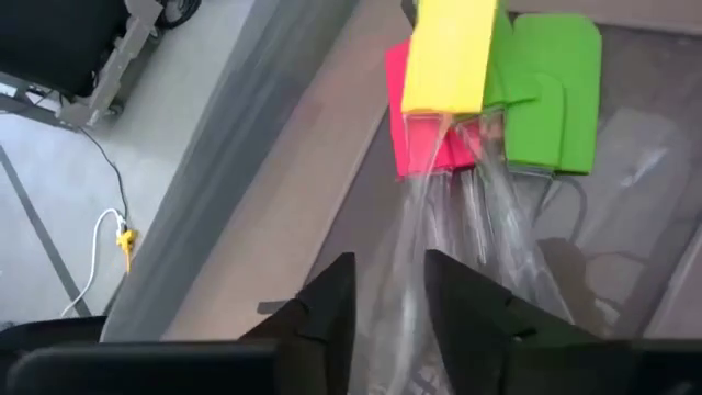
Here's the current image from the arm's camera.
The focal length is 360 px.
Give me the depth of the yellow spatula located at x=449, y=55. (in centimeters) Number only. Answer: 11.7
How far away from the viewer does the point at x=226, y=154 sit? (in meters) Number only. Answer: 0.186
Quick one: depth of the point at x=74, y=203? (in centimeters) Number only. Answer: 185.6
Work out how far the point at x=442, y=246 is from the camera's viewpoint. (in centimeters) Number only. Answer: 12.8
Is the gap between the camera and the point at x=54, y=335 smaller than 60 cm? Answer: Yes.
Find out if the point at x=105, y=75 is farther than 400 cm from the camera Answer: No.
